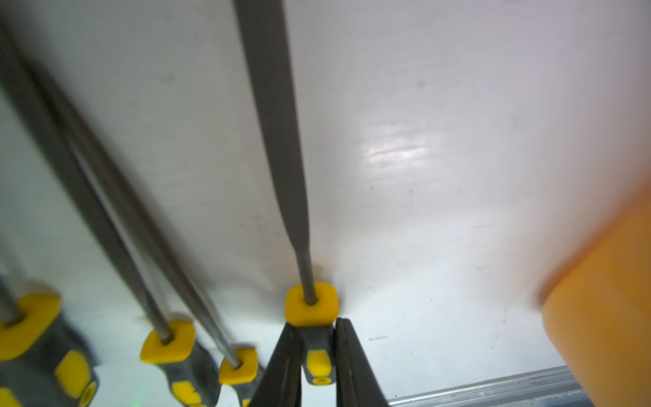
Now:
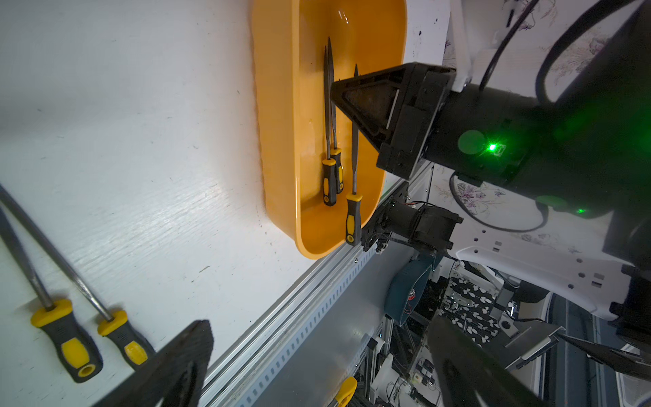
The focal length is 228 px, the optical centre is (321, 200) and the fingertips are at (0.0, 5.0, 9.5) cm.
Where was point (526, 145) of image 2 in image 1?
out of view
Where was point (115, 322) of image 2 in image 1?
[240, 373]
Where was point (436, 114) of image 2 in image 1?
out of view
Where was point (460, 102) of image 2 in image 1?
out of view
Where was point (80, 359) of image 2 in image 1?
[191, 400]
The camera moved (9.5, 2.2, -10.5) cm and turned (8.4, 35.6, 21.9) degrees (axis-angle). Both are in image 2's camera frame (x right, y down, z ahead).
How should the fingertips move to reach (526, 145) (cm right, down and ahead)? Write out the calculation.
Same point in image 1: out of view, so can't triangulate
Depth by eye ≈ 13.9 cm
Right of the camera ≈ 12.5 cm
Down from the camera ≈ -3.1 cm
Offset = (right, down, depth) − fingertips = (12.5, -3.1, 13.9) − (0.0, 5.0, 9.5) = (12.5, -8.1, 4.4) cm
Would the fingertips close on that exact spot? no
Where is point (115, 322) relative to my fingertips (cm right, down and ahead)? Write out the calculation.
Same point in image 1: (240, 373)
Lens distortion: small
Without the rotation = (240, 373) rotated by (-8.4, -35.6, -21.9) degrees = (122, 614)
Shift in y = 614 − 322 = 292 px
Pixels from centre = 614 − 200 = 414 px
Depth = (focal length × move down − pixels from centre × move ahead) ÷ shift = (228 × 2.2 − 414 × (-10.5)) ÷ 292 = (501.6 − (-4347)) ÷ 292 = 4848.6 ÷ 292 = 16.6 cm
Right of the camera ≈ -15.1 cm
Down from the camera ≈ 8.3 cm
Offset = (right, down, depth) − fingertips = (-15.1, 8.3, 16.6) − (0.0, 5.0, 9.5) = (-15.1, 3.3, 7.1) cm
Would the fingertips close on that exact spot? no
